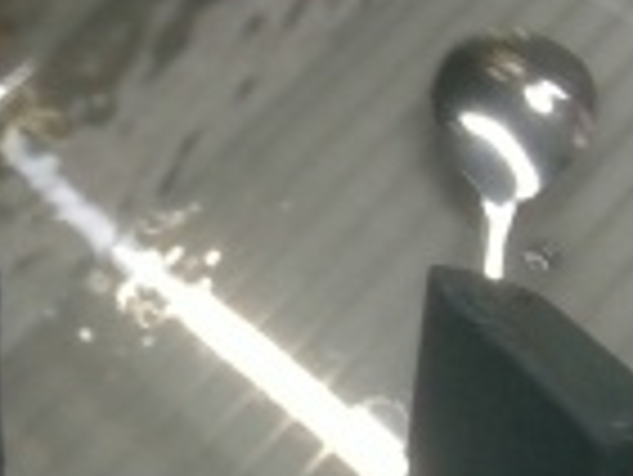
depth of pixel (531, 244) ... 236 mm.
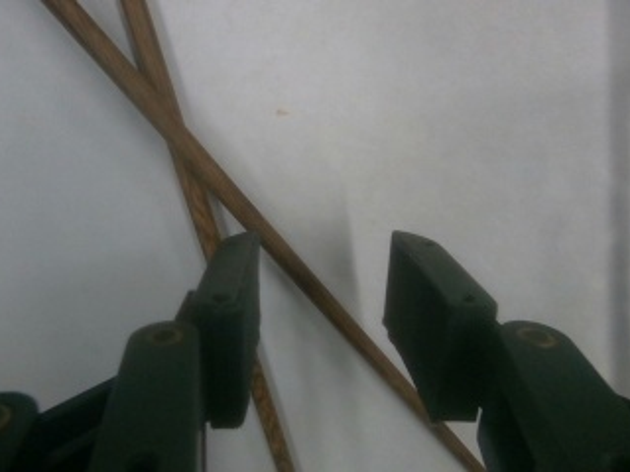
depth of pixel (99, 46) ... 108 mm.
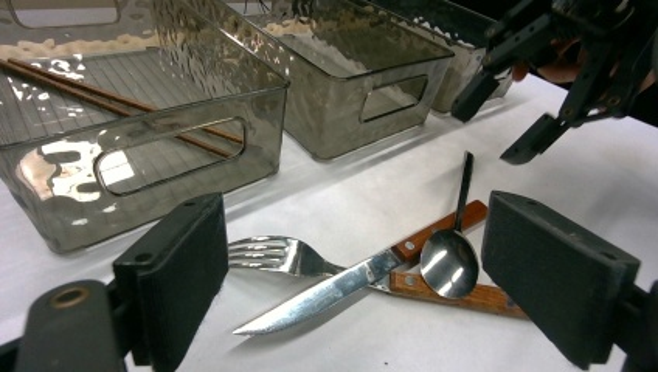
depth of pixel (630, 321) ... 60 mm.
